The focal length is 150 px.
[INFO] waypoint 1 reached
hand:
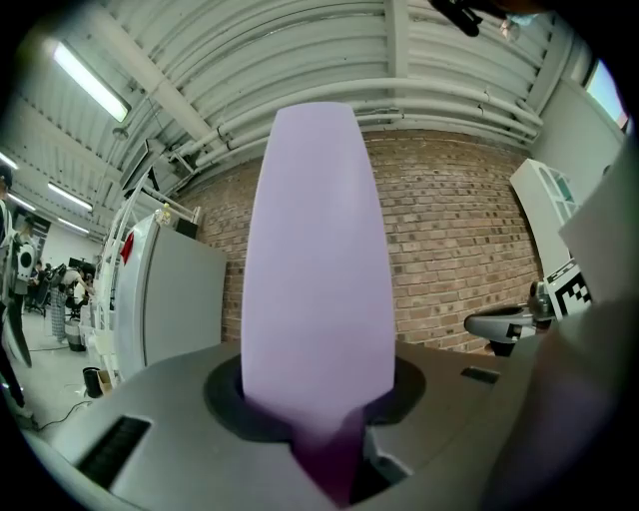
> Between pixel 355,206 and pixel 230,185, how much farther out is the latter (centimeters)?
124.1 centimetres.
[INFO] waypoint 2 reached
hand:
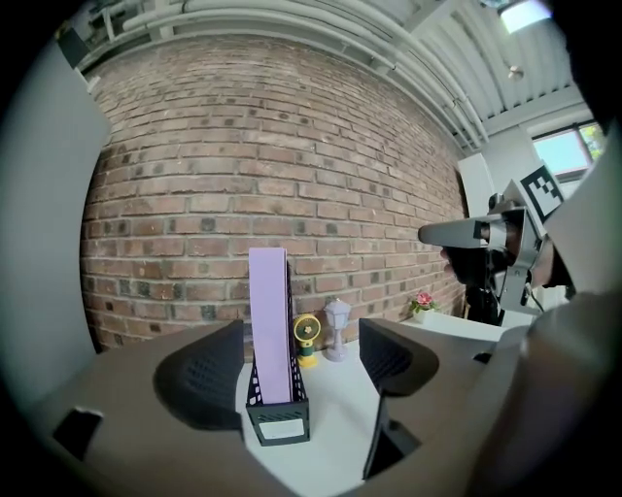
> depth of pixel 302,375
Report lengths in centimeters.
32.6 centimetres.
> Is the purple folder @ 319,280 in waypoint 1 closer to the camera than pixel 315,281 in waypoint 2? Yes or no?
Yes.
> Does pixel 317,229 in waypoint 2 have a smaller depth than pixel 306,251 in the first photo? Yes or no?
No.
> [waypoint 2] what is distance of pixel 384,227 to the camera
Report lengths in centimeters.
55.7 centimetres.
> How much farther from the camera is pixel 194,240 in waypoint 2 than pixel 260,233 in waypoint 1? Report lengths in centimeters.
25.8 centimetres.
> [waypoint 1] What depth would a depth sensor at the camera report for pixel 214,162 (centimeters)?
124.9 centimetres.
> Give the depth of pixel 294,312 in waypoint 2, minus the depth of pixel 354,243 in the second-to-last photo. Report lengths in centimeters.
34.4 centimetres.
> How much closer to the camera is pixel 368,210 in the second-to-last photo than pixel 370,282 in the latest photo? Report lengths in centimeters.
44.5 centimetres.
